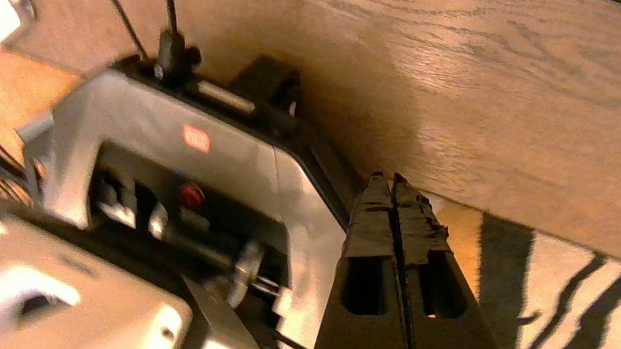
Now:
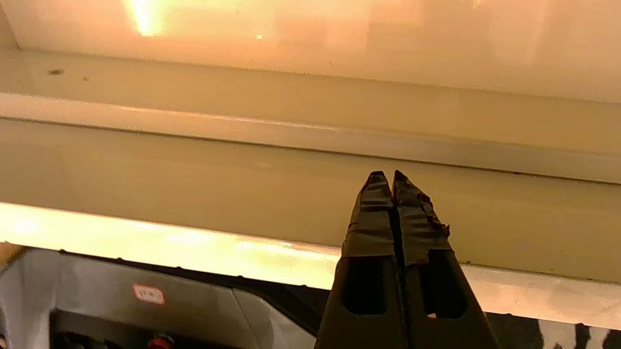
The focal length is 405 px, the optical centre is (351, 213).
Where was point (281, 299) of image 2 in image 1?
[314, 171]
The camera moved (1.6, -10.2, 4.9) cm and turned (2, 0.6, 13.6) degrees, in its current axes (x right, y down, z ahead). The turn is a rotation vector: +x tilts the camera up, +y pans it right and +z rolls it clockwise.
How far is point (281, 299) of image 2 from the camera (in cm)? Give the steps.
In image 1: (314, 171)
Lens distortion: small
Without the rotation = (314, 171) rotated by (-2, -0.6, -13.6) degrees = (303, 195)
Disparity in y = 195 − 299 = -104 px
Pixels from centre = 195 − 213 = -18 px
Depth = (focal length × move down − pixels from centre × move ahead) ÷ disparity = (405 × (-10.2) − (-18) × 4.9) ÷ (-104) = (-4131 − (-88.2)) ÷ (-104) = -4042.8 ÷ (-104) = 38.9 cm
